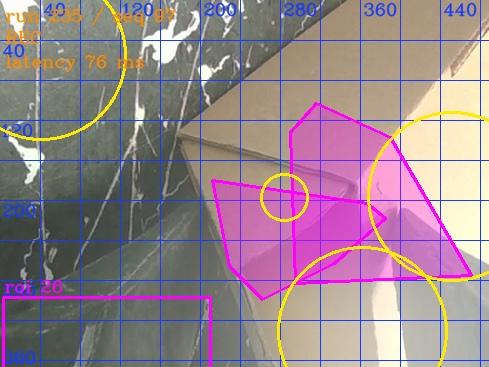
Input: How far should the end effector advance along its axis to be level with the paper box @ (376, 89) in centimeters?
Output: 2.9
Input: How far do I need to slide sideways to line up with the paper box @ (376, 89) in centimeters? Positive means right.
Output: 2.3
